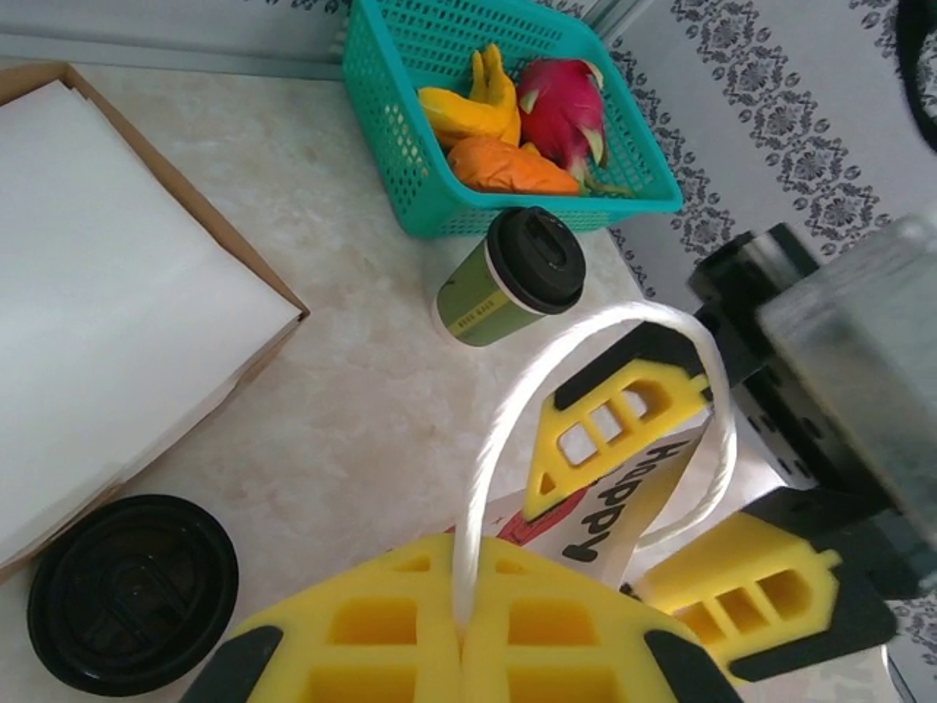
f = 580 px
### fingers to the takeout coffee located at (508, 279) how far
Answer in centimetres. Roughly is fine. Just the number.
33

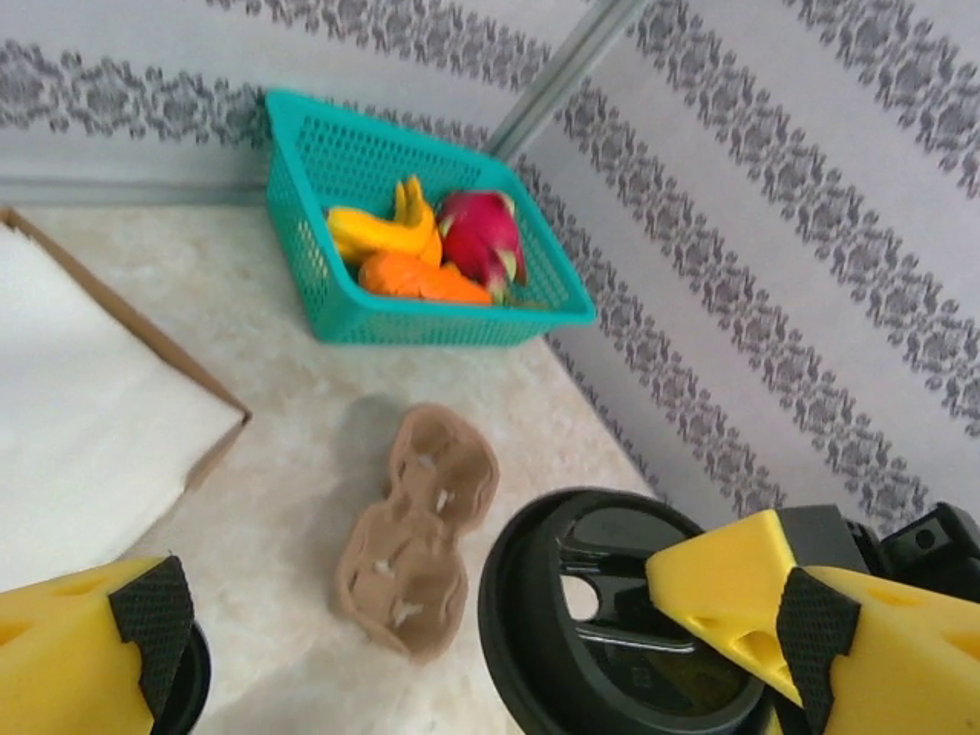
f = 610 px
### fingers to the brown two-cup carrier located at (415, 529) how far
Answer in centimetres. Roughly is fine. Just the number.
39

